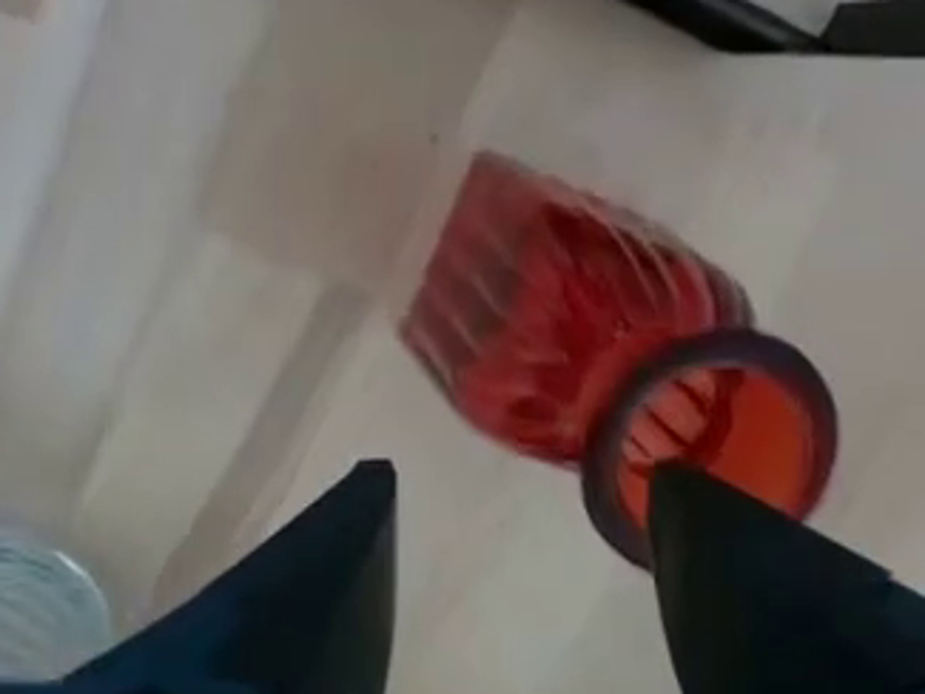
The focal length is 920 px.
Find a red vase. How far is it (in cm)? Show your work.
Position in the image: (593, 382)
Edge pixels: (537, 457), (704, 263)
Span in the image = sqrt((704 - 537)**2 + (457 - 263)**2) = 256 px
True span ~ 4.5 cm
Distance from the camera = focal length * true span / span in the image = 920 * 4.5 / 256 = 16.2 cm
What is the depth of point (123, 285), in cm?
21.2
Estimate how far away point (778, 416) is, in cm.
14.0
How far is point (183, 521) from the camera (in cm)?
23.2
